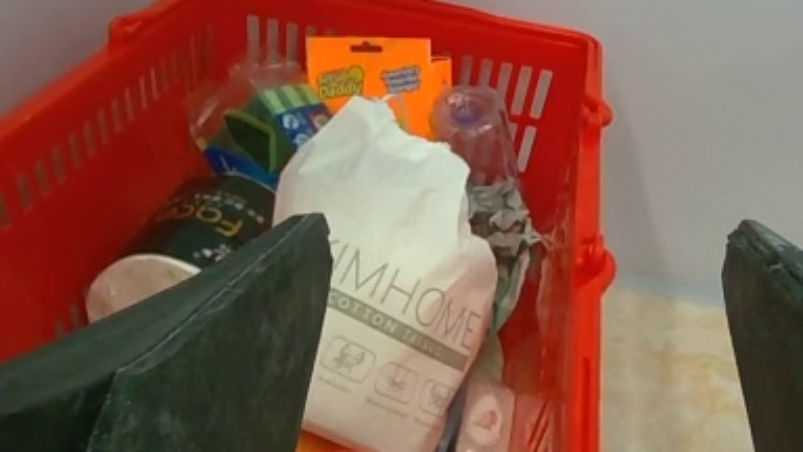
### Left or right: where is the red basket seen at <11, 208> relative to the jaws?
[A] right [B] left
B

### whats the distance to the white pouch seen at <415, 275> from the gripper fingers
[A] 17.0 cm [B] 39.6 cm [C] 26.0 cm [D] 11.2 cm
C

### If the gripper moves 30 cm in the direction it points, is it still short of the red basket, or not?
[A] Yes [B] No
B

